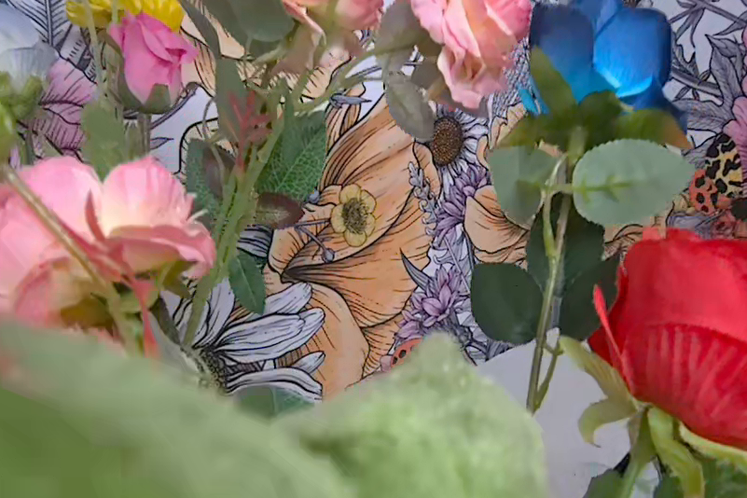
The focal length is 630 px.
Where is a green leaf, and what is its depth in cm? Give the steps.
Position in the image: (630, 177)
Edges: (574, 189), (692, 172)
Span in pixels = sqrt((692 - 574)^2 + (189 - 172)^2) = 119 px
Actual span: about 4.4 cm
Depth = focal length * actual span / span in pixels = 630 * 4.4 / 119 = 23.3 cm
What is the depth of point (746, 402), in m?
0.182
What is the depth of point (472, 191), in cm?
80.0
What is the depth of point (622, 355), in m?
0.201
